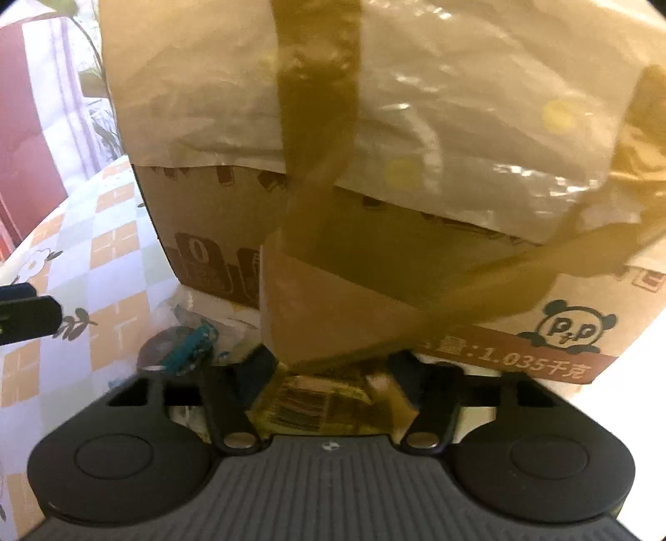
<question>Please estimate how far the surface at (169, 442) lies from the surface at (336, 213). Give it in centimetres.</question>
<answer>9.1 cm.</answer>
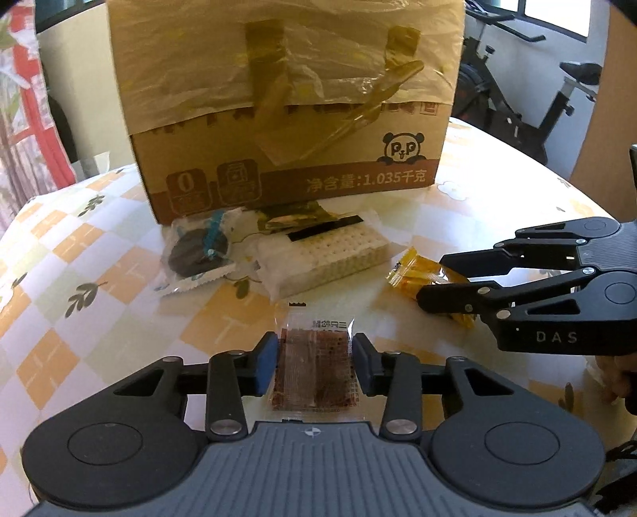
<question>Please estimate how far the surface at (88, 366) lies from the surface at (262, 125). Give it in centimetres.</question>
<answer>21.9 cm.</answer>
